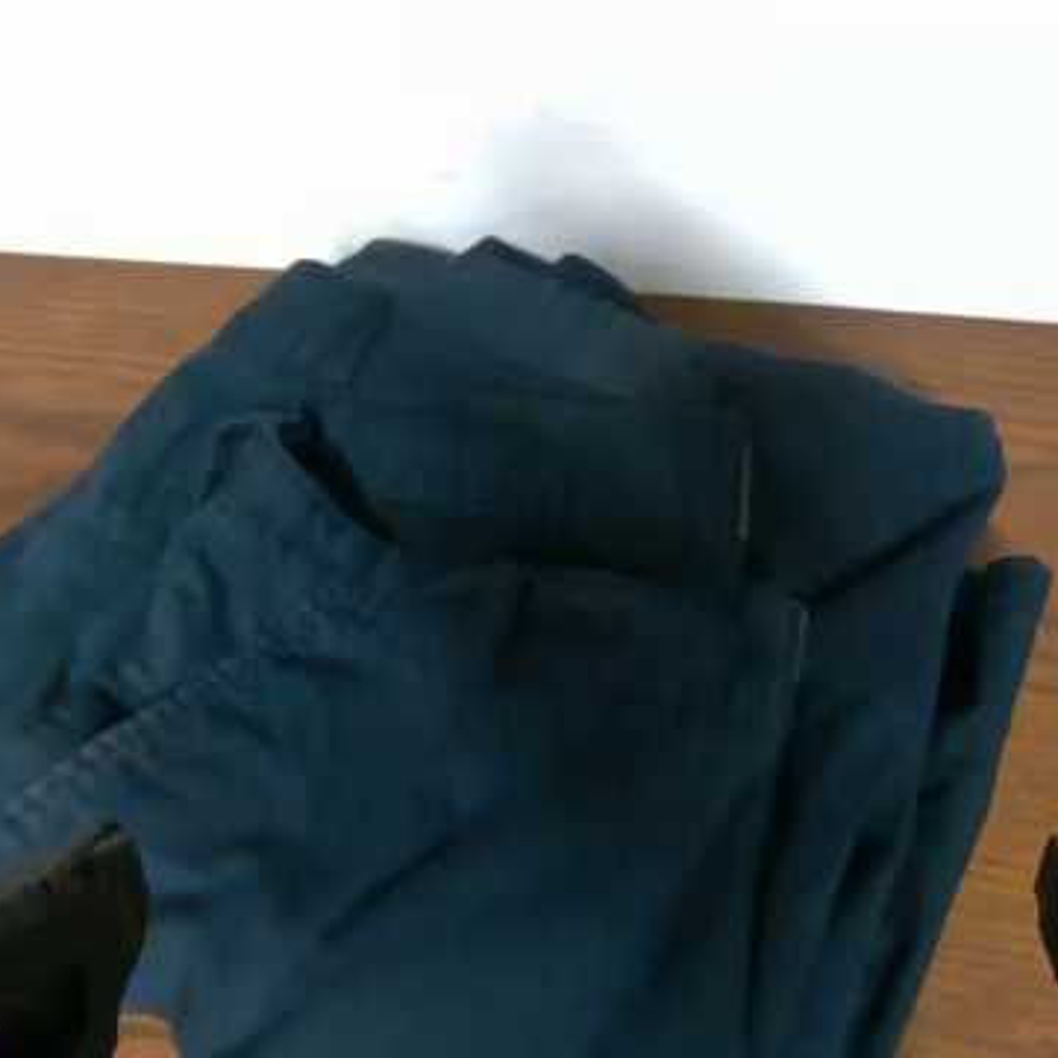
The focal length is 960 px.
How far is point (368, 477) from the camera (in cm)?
31.9
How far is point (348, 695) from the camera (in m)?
0.273
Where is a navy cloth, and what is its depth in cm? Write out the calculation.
Position in the image: (501, 630)
Edges: (26, 521), (960, 876)
Apparent span = √((960 − 26)² + (876 − 521)²) = 999 px
Physical span ≈ 30.4 cm
Distance from the camera = focal length × physical span ÷ apparent span = 960 × 30.4 ÷ 999 = 29.2 cm
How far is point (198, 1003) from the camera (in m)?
0.227
